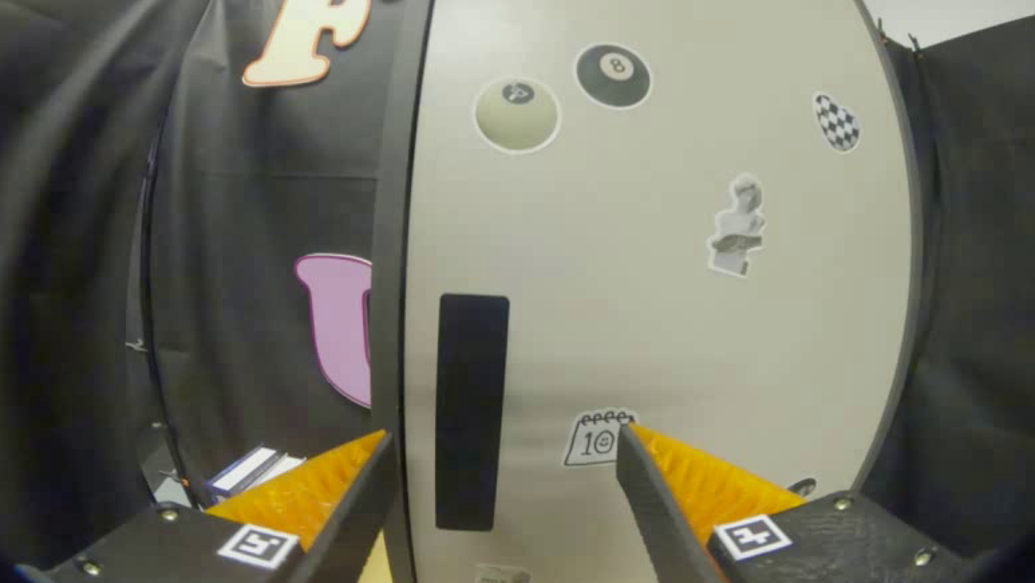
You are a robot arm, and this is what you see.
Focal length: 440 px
[request] Looking through the camera, how would the small bust at (739, 225) have to move, left/right, up/down and forward/back, to end up at the calendar sticker at (596, 437)?
[reply] Left: 8.6 centimeters; down: 13.4 centimeters; back: 1.1 centimeters.
[request] right or left: where does the small bust have to go to get to the pale ball at (517, 114)?
[reply] Left.
[request] Estimate the width of the pale ball at (517, 114): is it below 6 centimeters?
[reply] Yes.
[request] The calendar sticker doesn't move. Which direction in the frame, up or down, does the black billiard ball at (615, 75) have to travel to reach it?
[reply] Down.
